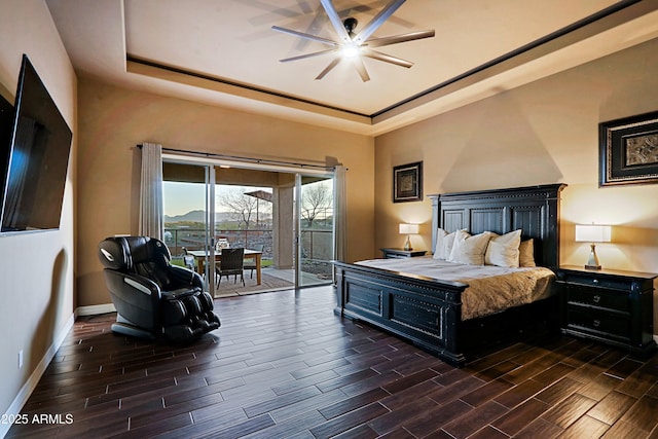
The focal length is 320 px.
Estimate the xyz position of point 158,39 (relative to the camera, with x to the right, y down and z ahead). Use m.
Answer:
(-1.95, -2.06, 3.66)

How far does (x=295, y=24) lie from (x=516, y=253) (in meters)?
3.75

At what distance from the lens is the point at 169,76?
436 centimetres

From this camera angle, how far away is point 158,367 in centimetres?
282

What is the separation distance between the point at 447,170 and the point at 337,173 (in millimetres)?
2103

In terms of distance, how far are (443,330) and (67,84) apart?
4.88 meters

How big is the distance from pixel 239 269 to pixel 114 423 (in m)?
4.14

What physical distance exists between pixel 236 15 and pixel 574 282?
4.60m

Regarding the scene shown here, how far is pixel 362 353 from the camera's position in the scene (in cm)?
314

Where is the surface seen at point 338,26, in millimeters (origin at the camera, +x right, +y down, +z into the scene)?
(88, -1743, 2881)

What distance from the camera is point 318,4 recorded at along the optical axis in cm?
309

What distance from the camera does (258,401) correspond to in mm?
2297

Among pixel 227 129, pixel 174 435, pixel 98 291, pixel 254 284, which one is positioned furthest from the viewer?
pixel 254 284

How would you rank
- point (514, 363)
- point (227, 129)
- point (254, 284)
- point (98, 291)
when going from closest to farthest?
point (514, 363) < point (98, 291) < point (227, 129) < point (254, 284)

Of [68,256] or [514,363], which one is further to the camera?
[68,256]

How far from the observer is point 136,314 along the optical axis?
344cm

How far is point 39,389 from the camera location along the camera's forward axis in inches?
95.6

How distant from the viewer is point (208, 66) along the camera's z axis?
14.1ft

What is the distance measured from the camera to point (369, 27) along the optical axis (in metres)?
2.87

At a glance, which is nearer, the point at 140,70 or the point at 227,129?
the point at 140,70

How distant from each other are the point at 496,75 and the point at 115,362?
17.6ft

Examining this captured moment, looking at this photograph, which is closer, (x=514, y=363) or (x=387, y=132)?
(x=514, y=363)

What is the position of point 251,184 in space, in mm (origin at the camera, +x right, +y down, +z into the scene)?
(-1710, -770, 7035)
